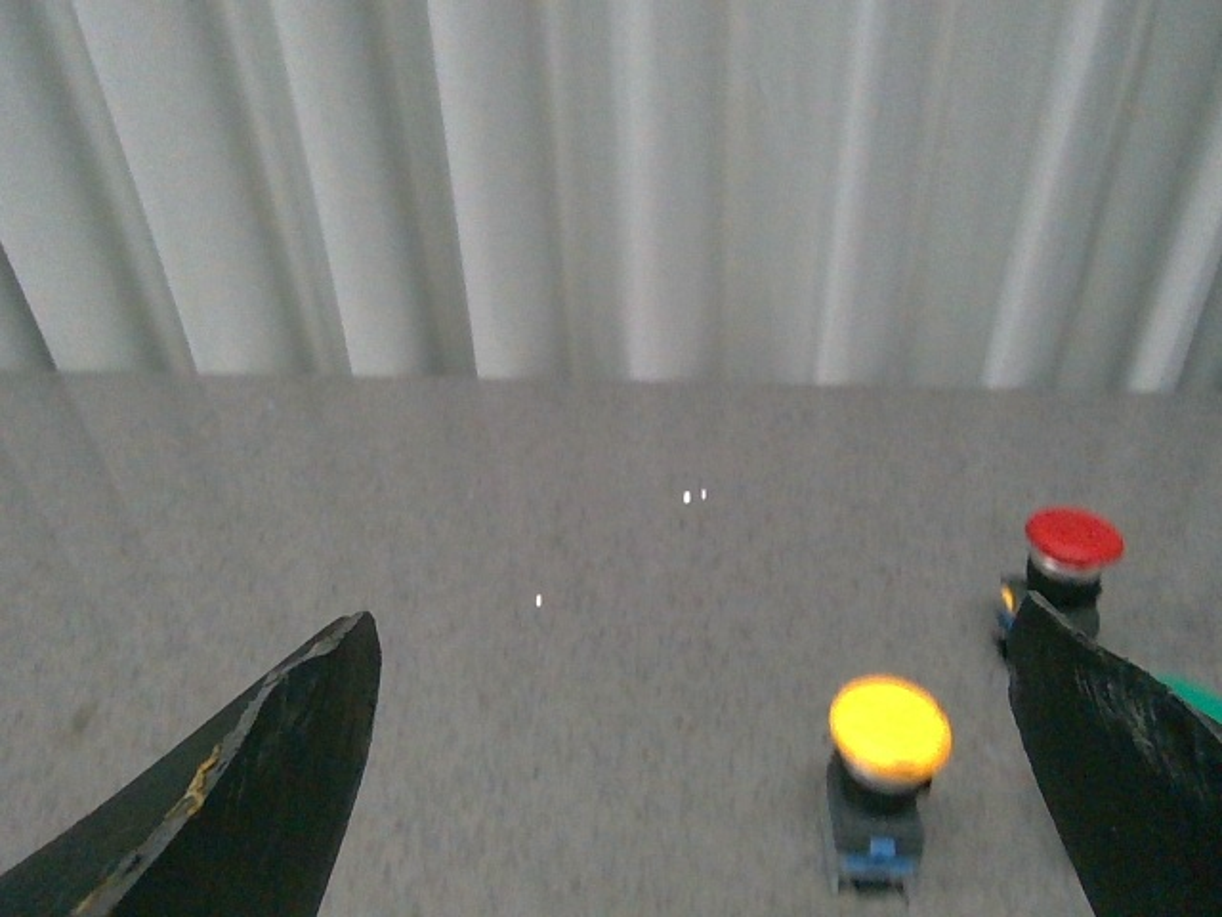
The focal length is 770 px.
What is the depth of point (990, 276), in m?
0.602
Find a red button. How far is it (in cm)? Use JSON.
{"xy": [1072, 556], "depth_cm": 31.8}
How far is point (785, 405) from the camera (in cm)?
63.0
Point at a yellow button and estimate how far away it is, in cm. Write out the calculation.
Position in the image: (886, 767)
Edge pixels: (829, 733), (951, 733)
Size in the image = 951 − 829 = 122 px
Real size ≈ 3.9 cm
Depth = focal length × real size ÷ size in the image = 770 × 3.9 ÷ 122 = 24.6 cm
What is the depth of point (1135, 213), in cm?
57.4
